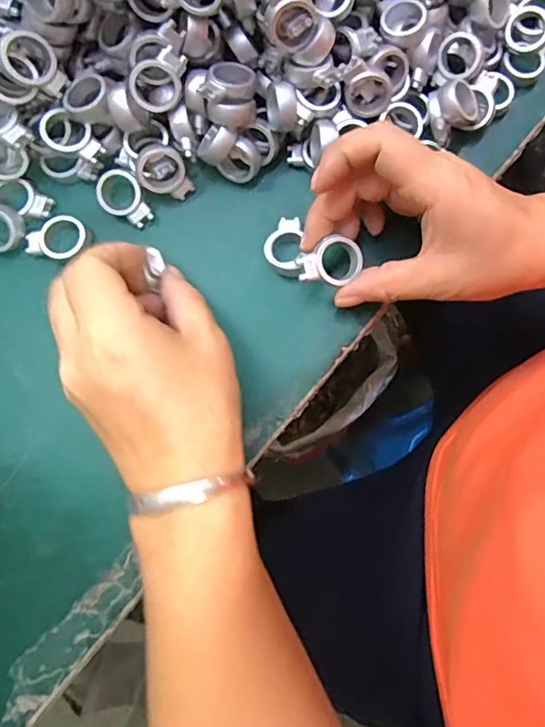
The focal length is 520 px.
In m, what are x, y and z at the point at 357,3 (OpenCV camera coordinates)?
(0.048, -0.204, 0.265)

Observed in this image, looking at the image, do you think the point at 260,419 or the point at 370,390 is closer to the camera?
the point at 260,419

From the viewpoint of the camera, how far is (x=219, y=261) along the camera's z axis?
303 millimetres

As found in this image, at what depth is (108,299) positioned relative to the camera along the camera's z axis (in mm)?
222

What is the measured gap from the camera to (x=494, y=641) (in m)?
0.199

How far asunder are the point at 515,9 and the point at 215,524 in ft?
1.044

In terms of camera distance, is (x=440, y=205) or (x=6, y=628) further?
(x=6, y=628)

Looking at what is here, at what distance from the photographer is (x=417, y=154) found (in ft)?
0.691

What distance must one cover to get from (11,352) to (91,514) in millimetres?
99

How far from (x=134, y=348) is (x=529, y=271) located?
7.18 inches

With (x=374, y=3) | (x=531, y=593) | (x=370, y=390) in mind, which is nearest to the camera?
(x=531, y=593)

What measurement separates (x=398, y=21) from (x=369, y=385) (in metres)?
0.286

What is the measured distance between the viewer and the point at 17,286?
1.015 feet

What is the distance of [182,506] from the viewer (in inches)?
9.07

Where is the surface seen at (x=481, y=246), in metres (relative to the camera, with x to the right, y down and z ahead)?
(0.095, -0.054, 0.223)

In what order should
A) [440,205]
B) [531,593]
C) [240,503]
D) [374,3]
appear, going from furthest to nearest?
[374,3] → [240,503] → [440,205] → [531,593]

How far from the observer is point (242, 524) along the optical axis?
0.773ft

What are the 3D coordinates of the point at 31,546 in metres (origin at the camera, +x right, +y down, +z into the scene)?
(-0.118, 0.088, 0.294)

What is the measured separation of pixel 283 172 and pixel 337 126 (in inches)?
1.70

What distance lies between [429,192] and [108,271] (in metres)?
0.144

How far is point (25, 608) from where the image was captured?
293mm

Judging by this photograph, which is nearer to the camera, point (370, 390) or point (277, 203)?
point (277, 203)

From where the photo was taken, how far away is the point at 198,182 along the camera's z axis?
11.98 inches
